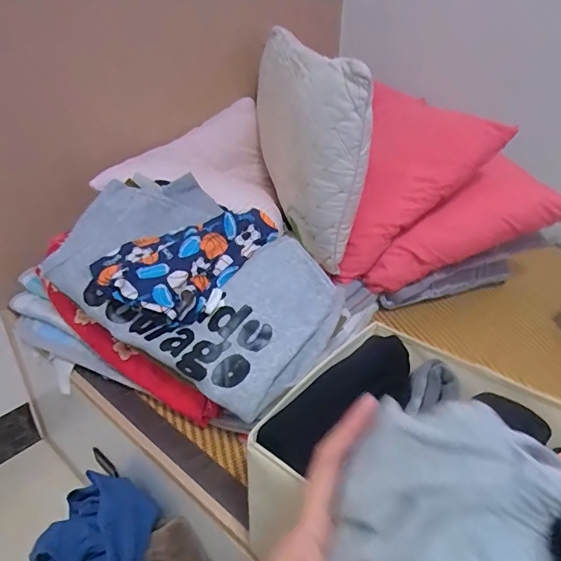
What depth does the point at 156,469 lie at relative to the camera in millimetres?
705

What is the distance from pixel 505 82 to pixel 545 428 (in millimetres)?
1032

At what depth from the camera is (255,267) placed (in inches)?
24.94

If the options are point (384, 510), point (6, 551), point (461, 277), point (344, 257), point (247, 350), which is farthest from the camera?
point (6, 551)

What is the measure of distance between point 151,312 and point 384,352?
0.31 metres

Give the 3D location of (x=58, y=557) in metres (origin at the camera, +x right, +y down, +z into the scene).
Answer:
(-0.286, 0.356, 0.582)

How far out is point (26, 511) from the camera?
1.12 meters

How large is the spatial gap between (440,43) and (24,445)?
1.44 metres

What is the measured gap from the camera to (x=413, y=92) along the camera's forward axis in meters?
1.25

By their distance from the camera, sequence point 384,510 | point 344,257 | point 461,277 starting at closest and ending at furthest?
point 384,510, point 344,257, point 461,277

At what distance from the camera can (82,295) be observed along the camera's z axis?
0.66 m

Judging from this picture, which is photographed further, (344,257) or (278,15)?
(278,15)

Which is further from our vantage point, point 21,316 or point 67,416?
point 67,416

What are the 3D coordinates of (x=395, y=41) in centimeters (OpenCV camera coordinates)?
(29.7, -61.6, 116.4)

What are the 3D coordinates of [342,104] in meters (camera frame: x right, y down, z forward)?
(0.092, -0.262, 0.672)

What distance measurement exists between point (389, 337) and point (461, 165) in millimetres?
411

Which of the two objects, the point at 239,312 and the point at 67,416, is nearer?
the point at 239,312

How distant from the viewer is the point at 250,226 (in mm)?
690

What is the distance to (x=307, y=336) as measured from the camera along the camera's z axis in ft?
1.94

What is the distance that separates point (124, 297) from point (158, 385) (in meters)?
0.15

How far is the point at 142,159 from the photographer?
3.009 ft

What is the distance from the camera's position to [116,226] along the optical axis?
688 millimetres

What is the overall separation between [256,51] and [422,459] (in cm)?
114.7
